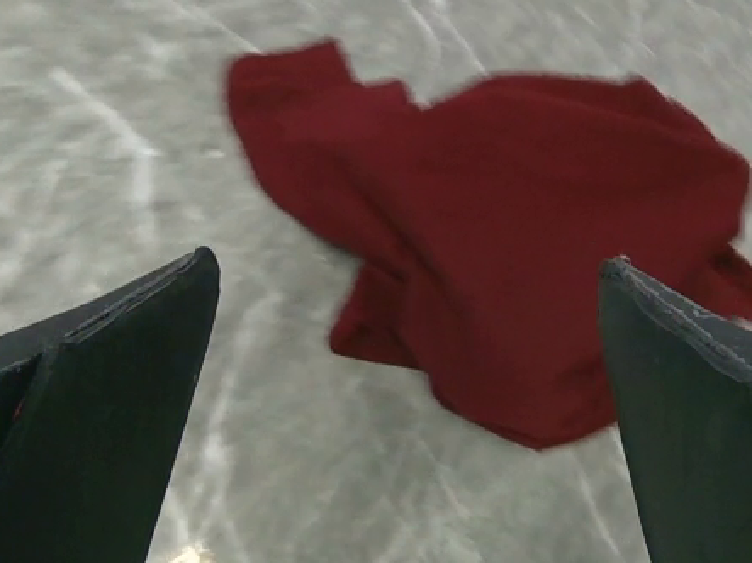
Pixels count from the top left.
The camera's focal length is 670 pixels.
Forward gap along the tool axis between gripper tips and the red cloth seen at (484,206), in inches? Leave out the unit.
5.1
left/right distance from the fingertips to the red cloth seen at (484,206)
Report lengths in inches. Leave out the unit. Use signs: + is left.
-1.2
